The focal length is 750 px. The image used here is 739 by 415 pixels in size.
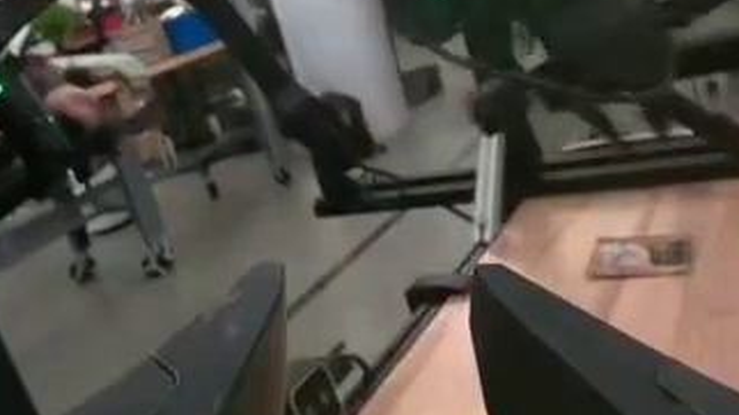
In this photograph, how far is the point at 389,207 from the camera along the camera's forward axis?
91.7 cm

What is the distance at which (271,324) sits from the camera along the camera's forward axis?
3.42 inches

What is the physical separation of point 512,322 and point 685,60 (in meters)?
1.067

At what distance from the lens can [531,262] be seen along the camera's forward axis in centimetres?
67.6

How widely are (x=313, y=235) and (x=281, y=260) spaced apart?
0.841 feet

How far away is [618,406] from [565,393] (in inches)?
0.40

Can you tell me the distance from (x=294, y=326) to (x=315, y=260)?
2.030 feet

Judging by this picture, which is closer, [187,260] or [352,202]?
[352,202]

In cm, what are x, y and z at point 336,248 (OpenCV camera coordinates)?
(-15.3, 17.8, 331.4)

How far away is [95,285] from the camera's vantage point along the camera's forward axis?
3753 millimetres

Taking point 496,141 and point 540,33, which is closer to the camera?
point 540,33

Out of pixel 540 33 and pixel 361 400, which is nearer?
pixel 540 33

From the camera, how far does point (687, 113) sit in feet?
2.369

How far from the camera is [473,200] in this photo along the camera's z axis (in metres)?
0.833

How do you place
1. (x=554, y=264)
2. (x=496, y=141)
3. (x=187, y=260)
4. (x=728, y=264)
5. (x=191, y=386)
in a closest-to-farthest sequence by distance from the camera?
(x=191, y=386)
(x=728, y=264)
(x=554, y=264)
(x=496, y=141)
(x=187, y=260)

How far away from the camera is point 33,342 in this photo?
3.214m

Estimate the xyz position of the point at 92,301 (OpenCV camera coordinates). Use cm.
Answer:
(-133.5, 45.3, 353.3)

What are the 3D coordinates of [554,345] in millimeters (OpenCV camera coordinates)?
(19, 14, 82)

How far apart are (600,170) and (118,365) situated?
2.397 m

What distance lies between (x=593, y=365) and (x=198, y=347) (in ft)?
0.131

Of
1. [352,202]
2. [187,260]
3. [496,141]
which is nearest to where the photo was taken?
[496,141]

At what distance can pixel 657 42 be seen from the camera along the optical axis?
0.479 metres

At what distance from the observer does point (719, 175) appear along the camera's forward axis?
0.732 metres
